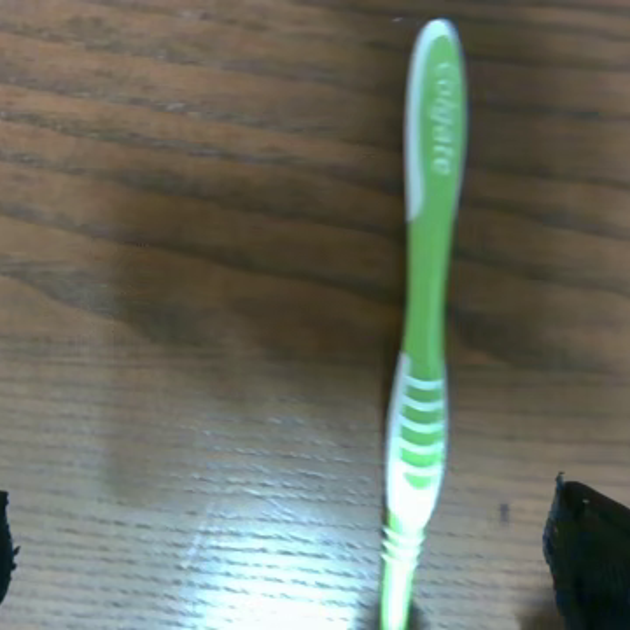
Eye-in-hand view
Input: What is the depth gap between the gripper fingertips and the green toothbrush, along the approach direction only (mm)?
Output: 70 millimetres
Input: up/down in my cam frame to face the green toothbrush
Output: up
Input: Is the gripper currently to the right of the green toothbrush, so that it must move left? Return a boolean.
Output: false
